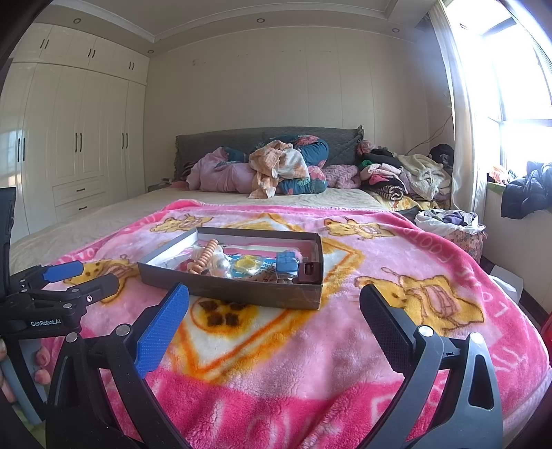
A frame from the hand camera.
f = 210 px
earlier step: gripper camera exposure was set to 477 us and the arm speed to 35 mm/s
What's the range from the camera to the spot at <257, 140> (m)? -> The camera sees the spot at <257, 140> at a depth of 2.15 m.
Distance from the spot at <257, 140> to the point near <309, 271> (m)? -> The straight-line distance between the point near <309, 271> and the spot at <257, 140> is 2.09 m.
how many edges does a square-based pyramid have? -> a square-based pyramid has eight edges.
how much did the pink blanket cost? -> can't tell from a photo
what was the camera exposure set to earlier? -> 477 us
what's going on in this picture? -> a gripper with two open jaws is over a bed with a patterned blanket and an open box of small items, with piles of clothes and bedding further back.
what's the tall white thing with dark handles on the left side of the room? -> it's a built-in wardrobe with cupboard doors and drawers.
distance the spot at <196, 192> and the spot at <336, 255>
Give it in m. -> The Euclidean distance from the spot at <196, 192> to the spot at <336, 255> measures 1.43 m.
